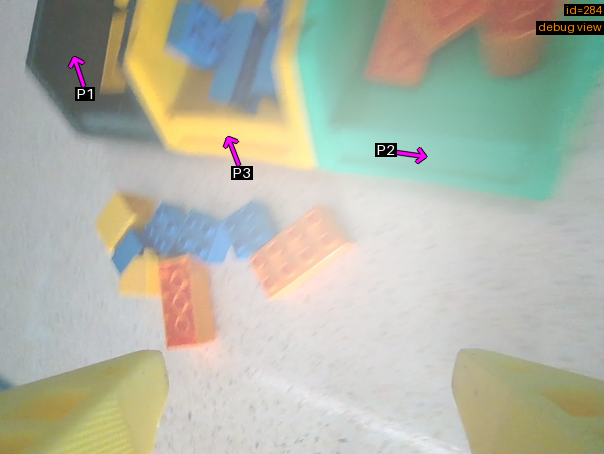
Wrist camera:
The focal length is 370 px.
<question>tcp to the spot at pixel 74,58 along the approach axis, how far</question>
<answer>To be level with the spot at pixel 74,58, the gripper must still advance 26.6 cm.</answer>
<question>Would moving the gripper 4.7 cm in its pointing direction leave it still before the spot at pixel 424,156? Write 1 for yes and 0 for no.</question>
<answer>1</answer>
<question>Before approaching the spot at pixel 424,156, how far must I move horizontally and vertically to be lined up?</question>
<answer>The sideways and vertical offset from the gripper's axis to the spot at pixel 424,156 is 5.8 cm right and 2.5 cm up.</answer>
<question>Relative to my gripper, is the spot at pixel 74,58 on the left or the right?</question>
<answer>Compared with the jaws, the spot at pixel 74,58 is off to the left.</answer>
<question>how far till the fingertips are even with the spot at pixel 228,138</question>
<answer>The gripper's remaining advance to be level with the spot at pixel 228,138 is 17.0 cm.</answer>
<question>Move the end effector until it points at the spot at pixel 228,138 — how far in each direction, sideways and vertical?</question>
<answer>The alignment correction needed for the spot at pixel 228,138 in the gripper's own frame is 5.1 cm left and 2.1 cm up.</answer>
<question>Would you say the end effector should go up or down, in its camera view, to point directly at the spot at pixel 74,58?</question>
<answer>In the gripper's camera frame, the direction toward the spot at pixel 74,58 is up.</answer>
